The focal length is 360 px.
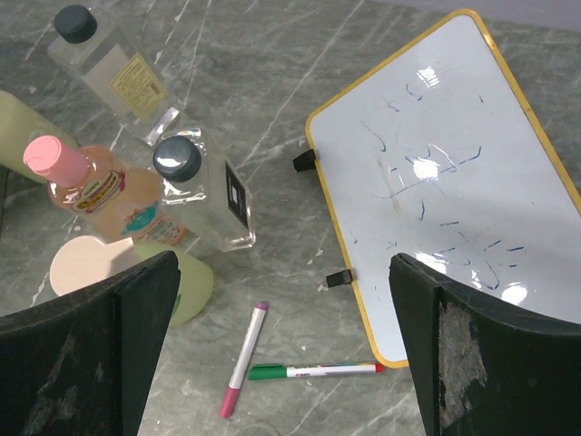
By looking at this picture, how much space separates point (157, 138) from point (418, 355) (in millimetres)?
470

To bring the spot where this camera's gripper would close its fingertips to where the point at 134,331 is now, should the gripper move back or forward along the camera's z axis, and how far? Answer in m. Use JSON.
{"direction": "back", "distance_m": 0.043}

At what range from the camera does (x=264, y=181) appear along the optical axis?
17.96 inches

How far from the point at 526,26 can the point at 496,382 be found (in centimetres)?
57.0

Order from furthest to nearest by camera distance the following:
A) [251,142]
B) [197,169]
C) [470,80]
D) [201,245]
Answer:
1. [251,142]
2. [201,245]
3. [470,80]
4. [197,169]

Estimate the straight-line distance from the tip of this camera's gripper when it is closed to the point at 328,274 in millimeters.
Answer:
269

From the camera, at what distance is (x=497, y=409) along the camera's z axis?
7.5 cm

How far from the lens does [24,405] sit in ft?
0.212

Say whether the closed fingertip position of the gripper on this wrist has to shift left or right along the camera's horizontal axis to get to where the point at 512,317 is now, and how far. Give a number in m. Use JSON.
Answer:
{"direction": "right", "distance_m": 0.051}

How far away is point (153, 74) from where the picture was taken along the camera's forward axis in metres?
0.424

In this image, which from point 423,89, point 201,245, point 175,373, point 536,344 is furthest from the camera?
point 201,245

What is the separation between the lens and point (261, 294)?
413 mm

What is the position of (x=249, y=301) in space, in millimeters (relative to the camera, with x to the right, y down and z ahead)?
(-56, 99, 412)

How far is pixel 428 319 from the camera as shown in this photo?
0.108 metres

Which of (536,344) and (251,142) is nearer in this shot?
(536,344)

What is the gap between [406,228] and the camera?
0.349 meters

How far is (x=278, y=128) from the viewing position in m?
0.478

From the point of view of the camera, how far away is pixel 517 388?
6.7 centimetres

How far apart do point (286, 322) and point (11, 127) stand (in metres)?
0.379

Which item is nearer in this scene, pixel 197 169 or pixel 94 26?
pixel 197 169

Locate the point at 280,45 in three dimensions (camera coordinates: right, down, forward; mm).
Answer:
(-25, -248, 520)

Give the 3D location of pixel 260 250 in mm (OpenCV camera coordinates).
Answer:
(-45, 42, 429)

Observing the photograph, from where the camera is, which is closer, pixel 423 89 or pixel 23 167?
pixel 423 89

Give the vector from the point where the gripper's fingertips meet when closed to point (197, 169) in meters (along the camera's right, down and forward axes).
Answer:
(-0.075, -0.053, 0.131)

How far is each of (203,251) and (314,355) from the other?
0.587 ft

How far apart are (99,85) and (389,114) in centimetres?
30.8

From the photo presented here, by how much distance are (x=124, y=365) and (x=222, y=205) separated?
0.215m
